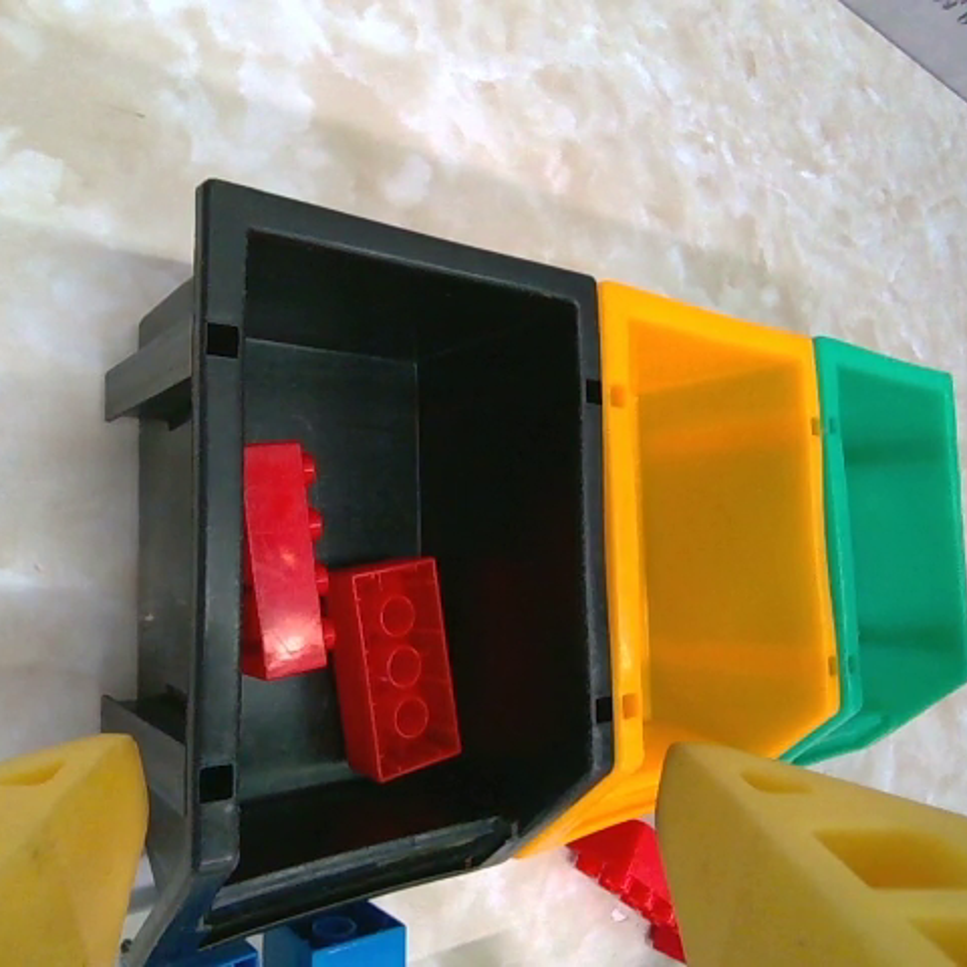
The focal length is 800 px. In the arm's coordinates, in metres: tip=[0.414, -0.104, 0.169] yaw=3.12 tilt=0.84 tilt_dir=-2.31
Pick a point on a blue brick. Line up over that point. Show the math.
Blue brick: at (357, 935)
Where the gripper would land: (169, 707)
Gap right in the image: about 0.075 m
Gap up in the image: about -0.073 m
Image right, in the arm's axes = (cos(yaw), sin(yaw)) = (cos(3.12), sin(3.12)) = (-1.000, 0.022)
Image up, in the arm's axes = (-sin(yaw), cos(yaw)) = (-0.022, -1.000)
Move = gap right * image right + gap up * image up = 0.075 * (-1.000, 0.022) + (-0.073) * (-0.022, -1.000) = (-0.073, 0.075) m
Target = tip + move = (0.414, -0.104) + (-0.073, 0.075) = (0.341, -0.029) m
Distance to move = sqrt((-0.073)^2 + 0.075^2) = 0.105 m
Lined up already (within 0.02 m)? 0.105 >= 0.02, so no
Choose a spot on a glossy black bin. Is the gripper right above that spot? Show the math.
Glossy black bin: at (430, 363)
Where the gripper would land: (169, 707)
Gap right in the image: about 0.109 m
Gap up in the image: about 0.104 m
Image right, in the arm's axes = (cos(yaw), sin(yaw)) = (cos(3.12), sin(3.12)) = (-1.000, 0.022)
Image up, in the arm's axes = (-sin(yaw), cos(yaw)) = (-0.022, -1.000)
Move = gap right * image right + gap up * image up = 0.109 * (-1.000, 0.022) + 0.104 * (-0.022, -1.000) = (-0.111, -0.102) m
Target = tip + move = (0.414, -0.104) + (-0.111, -0.102) = (0.303, -0.206) m
Distance to move = sqrt((-0.111)^2 + (-0.102)^2) = 0.151 m
Lined up (within 0.02 m)? 0.151 >= 0.02, so no
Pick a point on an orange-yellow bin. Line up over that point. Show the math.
Orange-yellow bin: at (724, 659)
Where the gripper would land: (169, 707)
Gap right in the image: about 0.237 m
Gap up in the image: about -0.001 m
Image right, in the arm's axes = (cos(yaw), sin(yaw)) = (cos(3.12), sin(3.12)) = (-1.000, 0.022)
Image up, in the arm's axes = (-sin(yaw), cos(yaw)) = (-0.022, -1.000)
Move = gap right * image right + gap up * image up = 0.237 * (-1.000, 0.022) + (-0.001) * (-0.022, -1.000) = (-0.237, 0.006) m
Target = tip + move = (0.414, -0.104) + (-0.237, 0.006) = (0.177, -0.098) m
Distance to move = sqrt((-0.237)^2 + 0.006^2) = 0.237 m
Lined up already (within 0.02 m)? 0.237 >= 0.02, so no
